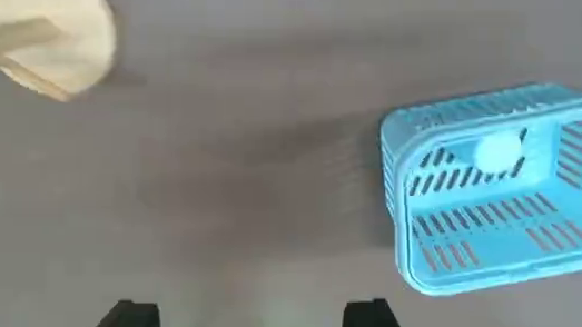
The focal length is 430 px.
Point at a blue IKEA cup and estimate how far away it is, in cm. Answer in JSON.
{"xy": [497, 150], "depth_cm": 48.4}
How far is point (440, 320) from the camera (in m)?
0.71
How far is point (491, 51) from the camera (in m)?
0.52
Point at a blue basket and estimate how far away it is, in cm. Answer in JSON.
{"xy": [500, 198], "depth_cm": 60.0}
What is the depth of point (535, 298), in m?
0.70
